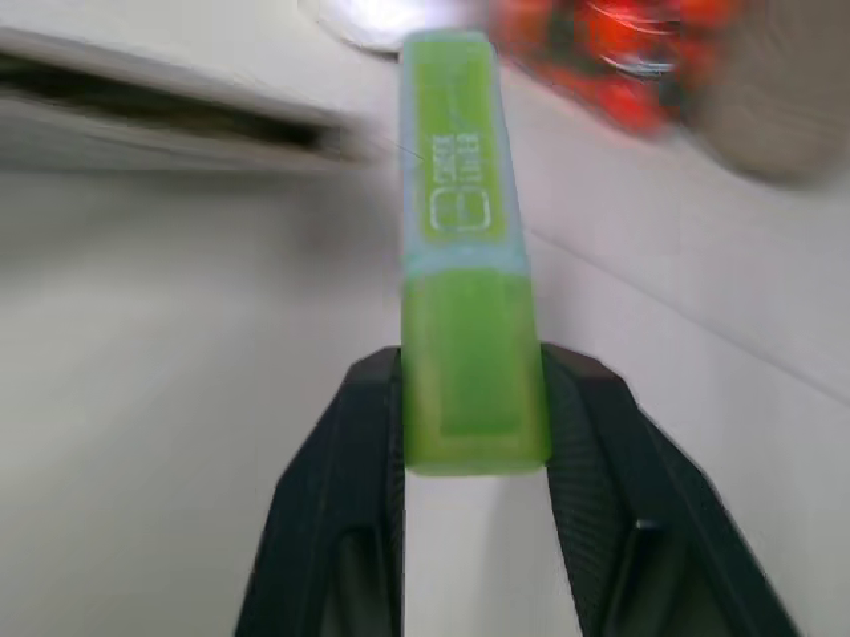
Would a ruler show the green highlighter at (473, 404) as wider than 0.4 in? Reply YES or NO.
YES.
